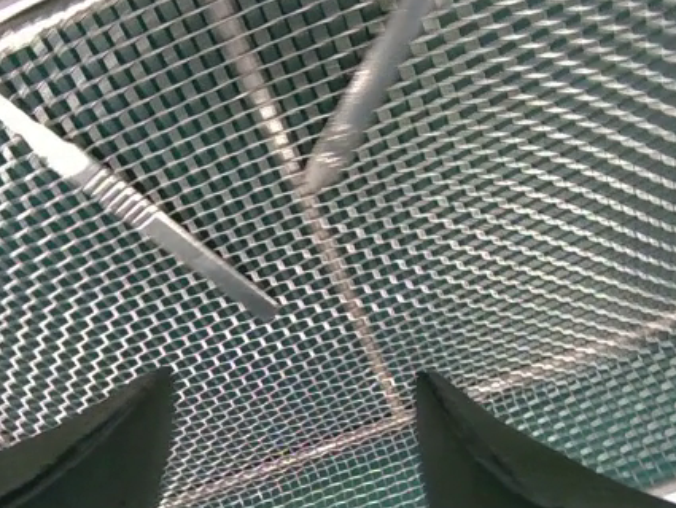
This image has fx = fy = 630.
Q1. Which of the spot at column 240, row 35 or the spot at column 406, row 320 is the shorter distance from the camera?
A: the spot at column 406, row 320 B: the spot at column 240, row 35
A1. B

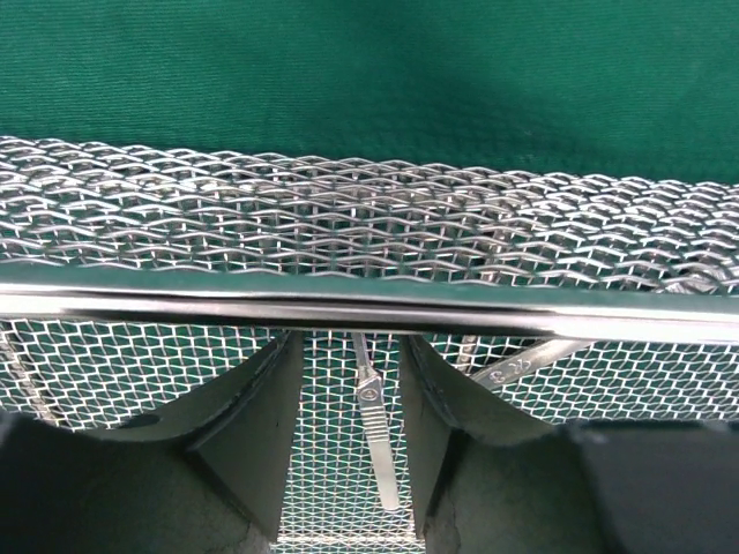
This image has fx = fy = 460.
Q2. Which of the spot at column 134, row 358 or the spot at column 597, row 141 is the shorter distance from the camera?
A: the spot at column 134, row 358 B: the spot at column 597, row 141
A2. B

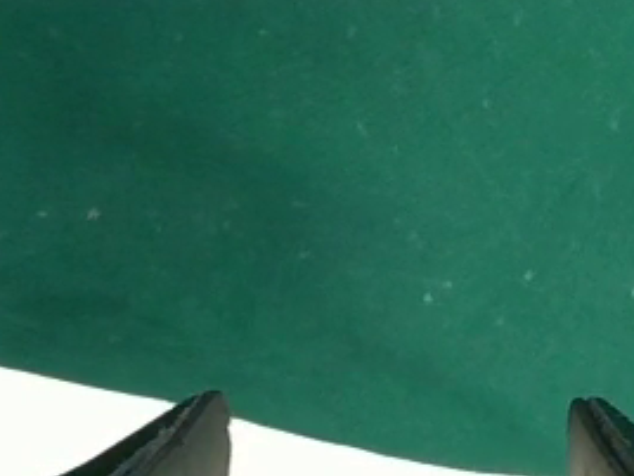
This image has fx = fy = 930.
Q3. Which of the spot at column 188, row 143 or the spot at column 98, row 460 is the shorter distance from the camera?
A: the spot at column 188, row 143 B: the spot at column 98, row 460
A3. B

